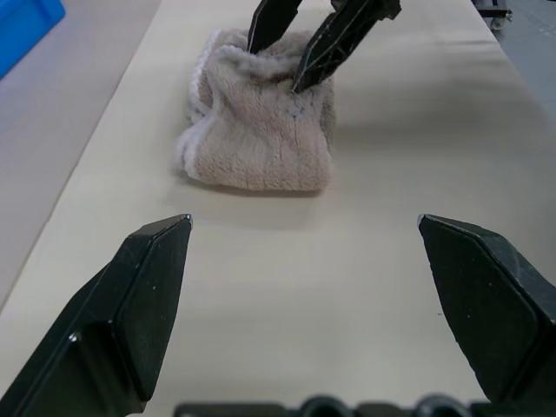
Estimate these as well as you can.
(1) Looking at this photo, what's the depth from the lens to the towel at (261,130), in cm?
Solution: Estimated at 22.9 cm.
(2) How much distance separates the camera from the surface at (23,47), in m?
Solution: Around 0.417 m.
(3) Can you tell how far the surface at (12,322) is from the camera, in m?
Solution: Its depth is about 0.212 m.
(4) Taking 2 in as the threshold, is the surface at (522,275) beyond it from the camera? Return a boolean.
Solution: true
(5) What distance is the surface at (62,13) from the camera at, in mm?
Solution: Maybe 477 mm.
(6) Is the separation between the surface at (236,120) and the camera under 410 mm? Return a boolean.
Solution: true
